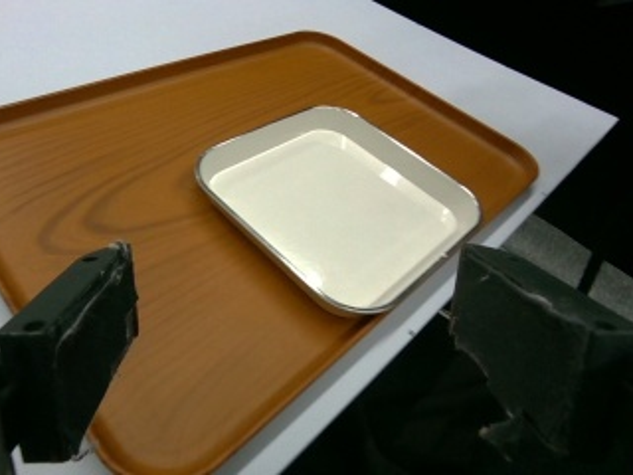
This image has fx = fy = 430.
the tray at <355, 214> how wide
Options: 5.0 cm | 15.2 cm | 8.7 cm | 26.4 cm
15.2 cm

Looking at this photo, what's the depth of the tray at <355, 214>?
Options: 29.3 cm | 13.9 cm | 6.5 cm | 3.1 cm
29.3 cm

